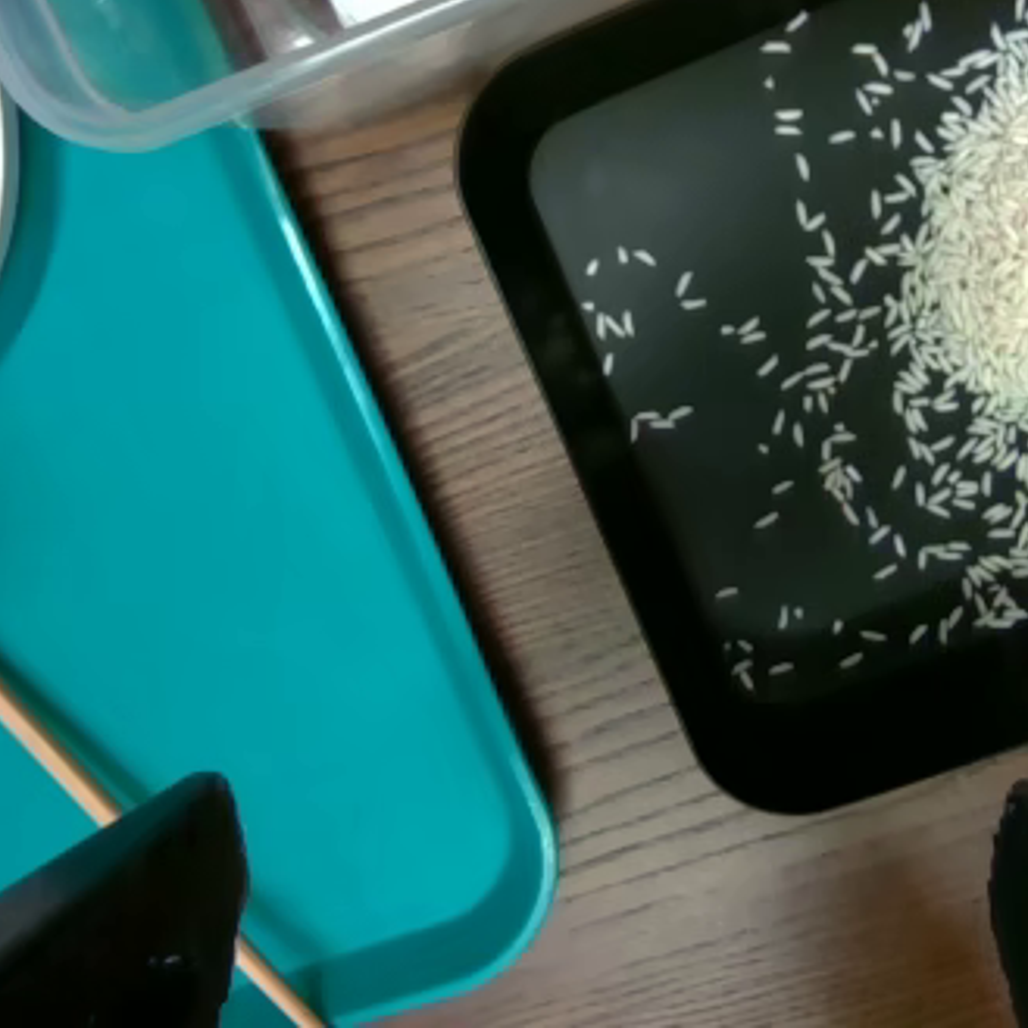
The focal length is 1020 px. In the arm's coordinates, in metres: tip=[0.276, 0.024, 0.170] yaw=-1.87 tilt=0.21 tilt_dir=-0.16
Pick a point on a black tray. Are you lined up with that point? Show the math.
Black tray: at (626, 151)
Spot straight below the gripper: (635, 446)
Gap right in the image ≈ -0.003 m
Gap up in the image ≈ 0.073 m
Image right, in the arm's axes = (cos(yaw), sin(yaw)) = (cos(-1.87), sin(-1.87)) = (-0.295, -0.956)
Image up, in the arm's axes = (-sin(yaw), cos(yaw)) = (0.956, -0.295)
Move = gap right · image right + gap up · image up = -0.003 · (-0.295, -0.956) + 0.073 · (0.956, -0.295) = (0.071, -0.019) m
New position = tip + move = (0.276, 0.024) + (0.071, -0.019) = (0.347, 0.005) m
Distance to move = √(0.071² + (-0.019)²) = 0.073 m
Lined up (within 0.02 m)? 0.073 ≥ 0.02, so no
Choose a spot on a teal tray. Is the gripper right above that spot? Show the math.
Teal tray: at (132, 492)
Spot straight below the gripper: (635, 446)
Gap right in the image ≈ -0.136 m
Gap up in the image ≈ -0.016 m
Image right, in the arm's axes = (cos(yaw), sin(yaw)) = (cos(-1.87), sin(-1.87)) = (-0.295, -0.956)
Image up, in the arm's axes = (-sin(yaw), cos(yaw)) = (0.956, -0.295)
Move = gap right · image right + gap up · image up = -0.136 · (-0.295, -0.956) + (-0.016) · (0.956, -0.295) = (0.025, 0.135) m
New position = tip + move = (0.276, 0.024) + (0.025, 0.135) = (0.301, 0.159) m
Distance to move = √(0.025² + 0.135²) = 0.137 m
Lined up (within 0.02 m)? 0.137 ≥ 0.02, so no
